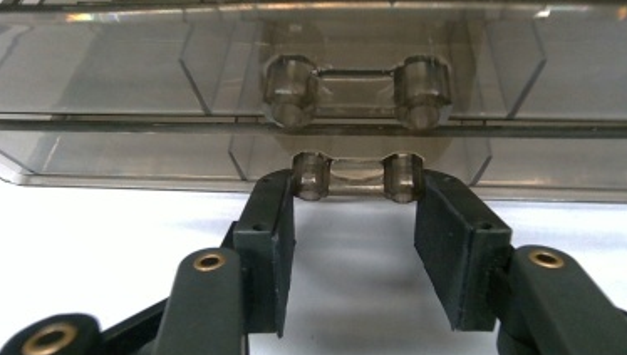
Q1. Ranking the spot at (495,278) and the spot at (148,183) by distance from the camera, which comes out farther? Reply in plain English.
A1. My answer is the spot at (148,183).

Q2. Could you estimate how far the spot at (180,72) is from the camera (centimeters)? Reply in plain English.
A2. Roughly 6.6 centimeters.

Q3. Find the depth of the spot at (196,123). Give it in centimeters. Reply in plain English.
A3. The camera is 8.0 centimeters from the spot at (196,123).

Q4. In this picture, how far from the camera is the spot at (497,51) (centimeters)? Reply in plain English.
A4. Looks like 5.6 centimeters.

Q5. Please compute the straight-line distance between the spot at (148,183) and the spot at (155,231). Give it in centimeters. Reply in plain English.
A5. Around 1.6 centimeters, point to point.

